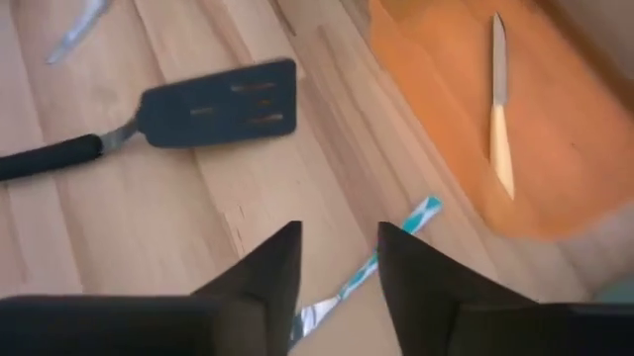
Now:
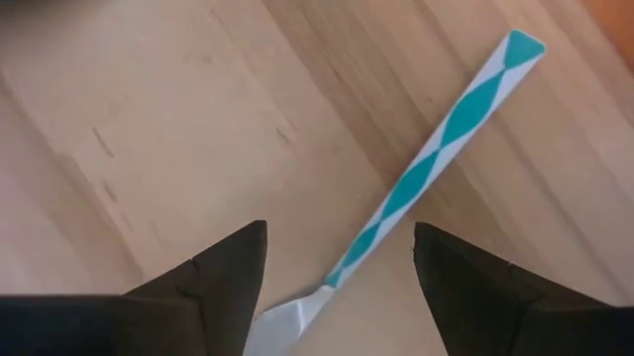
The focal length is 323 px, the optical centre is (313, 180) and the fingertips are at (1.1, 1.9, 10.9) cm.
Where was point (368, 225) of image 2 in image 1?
[362, 267]
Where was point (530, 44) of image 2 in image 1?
[436, 202]
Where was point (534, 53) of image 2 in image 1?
[437, 204]
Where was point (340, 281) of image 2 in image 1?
[345, 294]
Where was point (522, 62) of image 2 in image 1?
[432, 208]
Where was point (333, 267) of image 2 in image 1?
[343, 286]
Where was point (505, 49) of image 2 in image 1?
[426, 202]
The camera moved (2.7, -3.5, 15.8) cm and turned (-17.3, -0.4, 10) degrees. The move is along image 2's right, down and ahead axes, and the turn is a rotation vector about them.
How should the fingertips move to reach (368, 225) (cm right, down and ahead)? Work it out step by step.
In image 1: (362, 267)
Lens distortion: small
Corrected for the turn = (362, 267) rotated by (17.3, 0.4, -10) degrees = (368, 158)
Disparity in y = 158 - 225 = -67 px
Pixels from centre = 158 - 180 = -22 px
Depth = (focal length * move down - pixels from centre * move ahead) / disparity = (323 * (-3.5) - (-22) * 15.8) / (-67) = (-1130.5 - (-347.6)) / (-67) = -782.9 / (-67) = 11.7 cm
Right of the camera = (x - centre x) * depth / focal length = (368 - 313) * 11.7 / 323 = 2.0 cm
Down from the camera = (y - centre y) * depth / focal length = (225 - 180) * 11.7 / 323 = 1.6 cm
Offset = (right, down, depth) - fingertips = (2.0, 1.6, 11.7) - (1.1, 1.9, 10.9) = (0.9, -0.3, 0.8) cm
If I closed now, would that point be between the fingertips? maybe
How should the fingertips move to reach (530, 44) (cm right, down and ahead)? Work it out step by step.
In image 1: (436, 202)
Lens distortion: small
Corrected for the turn = (436, 202) rotated by (17.3, 0.4, -10) degrees = (436, 80)
Disparity in x = 436 - 530 = -94 px
Pixels from centre = 436 - 313 = 123 px
Depth = (focal length * move right - pixels from centre * move ahead) / disparity = (323 * 2.7 - 123 * 15.8) / (-94) = (872.1 - 1943.4) / (-94) = -1071.3 / (-94) = 11.4 cm
Right of the camera: about 7.8 cm
Down from the camera: about -4.9 cm
Offset = (right, down, depth) - fingertips = (7.8, -4.9, 11.4) - (1.1, 1.9, 10.9) = (6.7, -6.8, 0.5) cm
If I closed now, would that point be between the fingertips? no
